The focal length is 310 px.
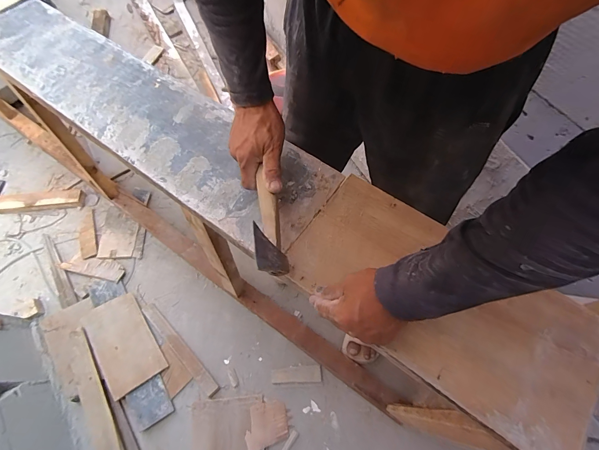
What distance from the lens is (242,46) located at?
0.380 metres

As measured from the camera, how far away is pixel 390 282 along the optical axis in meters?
0.353

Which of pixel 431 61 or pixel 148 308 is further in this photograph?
pixel 148 308

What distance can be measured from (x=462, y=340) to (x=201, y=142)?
523 mm

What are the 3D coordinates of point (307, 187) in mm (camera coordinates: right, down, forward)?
(13, -64, 529)

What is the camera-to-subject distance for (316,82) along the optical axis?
0.495 m

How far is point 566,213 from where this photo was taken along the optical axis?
22.4cm

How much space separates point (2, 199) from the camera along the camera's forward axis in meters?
1.209

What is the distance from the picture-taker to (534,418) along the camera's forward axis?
1.236ft

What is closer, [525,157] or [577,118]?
[577,118]

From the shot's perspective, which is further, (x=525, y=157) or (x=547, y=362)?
(x=525, y=157)

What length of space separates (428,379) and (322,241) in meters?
0.233

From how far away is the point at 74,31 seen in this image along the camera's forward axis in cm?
70.8

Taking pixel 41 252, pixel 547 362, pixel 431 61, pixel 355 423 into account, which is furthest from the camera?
pixel 41 252

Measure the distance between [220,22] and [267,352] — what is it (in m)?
0.897

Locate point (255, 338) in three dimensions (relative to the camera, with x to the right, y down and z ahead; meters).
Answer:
(-0.144, 0.369, 1.016)

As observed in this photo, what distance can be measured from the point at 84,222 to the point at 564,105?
1.464 metres

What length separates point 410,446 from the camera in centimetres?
87.8

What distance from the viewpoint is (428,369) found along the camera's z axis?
0.403 metres

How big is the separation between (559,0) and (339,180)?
372 millimetres

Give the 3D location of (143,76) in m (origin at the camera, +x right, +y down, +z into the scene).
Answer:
(-0.325, -0.309, 0.650)

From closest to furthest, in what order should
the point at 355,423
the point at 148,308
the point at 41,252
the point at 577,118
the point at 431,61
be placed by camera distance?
the point at 431,61, the point at 577,118, the point at 355,423, the point at 148,308, the point at 41,252

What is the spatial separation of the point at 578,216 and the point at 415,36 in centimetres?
18.0
